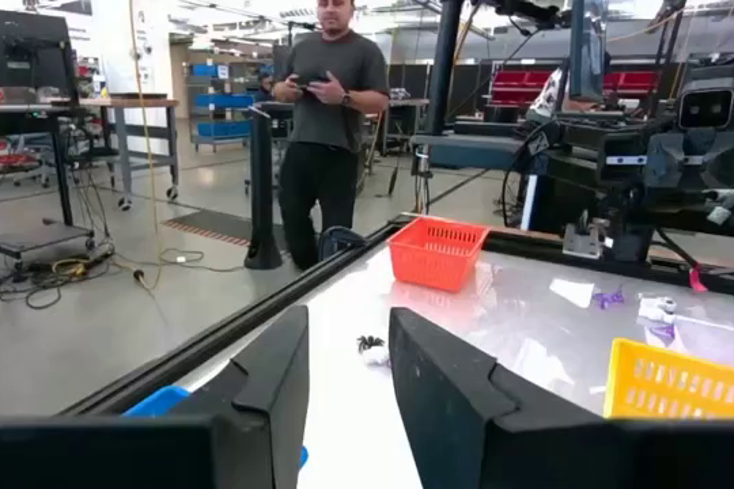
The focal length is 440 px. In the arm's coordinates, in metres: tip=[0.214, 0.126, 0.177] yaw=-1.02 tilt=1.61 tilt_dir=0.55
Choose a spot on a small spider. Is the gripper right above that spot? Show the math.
Small spider: pixel (369, 341)
Going straight down, the gripper lands: below the picture
Error right in the picture ≈ 0.049 m
Error up in the picture ≈ 0.297 m
Picture right, in the arm's axes = (cos(yaw), sin(yaw)) = (cos(-1.02), sin(-1.02)) = (0.523, -0.852)
Picture up, in the arm's axes = (-sin(yaw), cos(yaw)) = (0.852, 0.523)
Move = error right × picture right + error up × picture up = 0.049 × (0.523, -0.852) + 0.297 × (0.852, 0.523) = (0.279, 0.114) m
Goal = tip + move = (0.214, 0.126) + (0.279, 0.114) = (0.493, 0.240) m
Length of the move = √(0.279² + 0.114²) = 0.301 m
Lined up (within 0.02 m)? 0.301 ≥ 0.02, so no
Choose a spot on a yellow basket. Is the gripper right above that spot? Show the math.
Yellow basket: pixel (665, 385)
Going straight down, the gripper lands: below the picture
Error right in the picture ≈ 0.280 m
Error up in the picture ≈ 0.207 m
Picture right, in the arm's axes = (cos(yaw), sin(yaw)) = (cos(-1.02), sin(-1.02)) = (0.523, -0.852)
Picture up, in the arm's axes = (-sin(yaw), cos(yaw)) = (0.852, 0.523)
Move = error right × picture right + error up × picture up = 0.280 × (0.523, -0.852) + 0.207 × (0.852, 0.523) = (0.323, -0.130) m
Goal = tip + move = (0.214, 0.126) + (0.323, -0.130) = (0.537, -0.004) m
Length of the move = √(0.323² + (-0.130)²) = 0.348 m
Lined up (within 0.02 m)? 0.348 ≥ 0.02, so no
